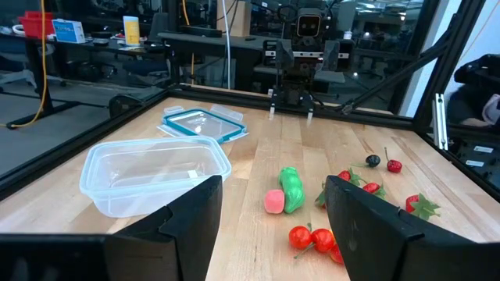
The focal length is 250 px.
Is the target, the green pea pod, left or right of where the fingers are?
Right

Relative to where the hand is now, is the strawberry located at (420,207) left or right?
Right

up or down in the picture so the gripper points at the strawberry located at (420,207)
Down

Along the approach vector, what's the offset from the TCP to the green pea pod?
0.224m

